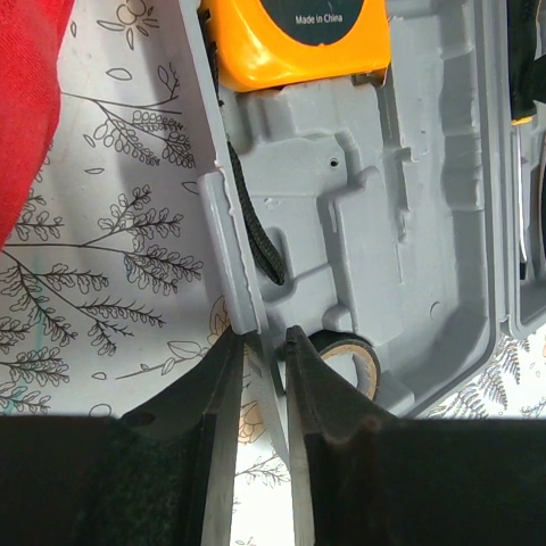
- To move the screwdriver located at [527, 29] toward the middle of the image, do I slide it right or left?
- left
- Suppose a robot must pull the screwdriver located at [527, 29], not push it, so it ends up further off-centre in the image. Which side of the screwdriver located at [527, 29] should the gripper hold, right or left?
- right
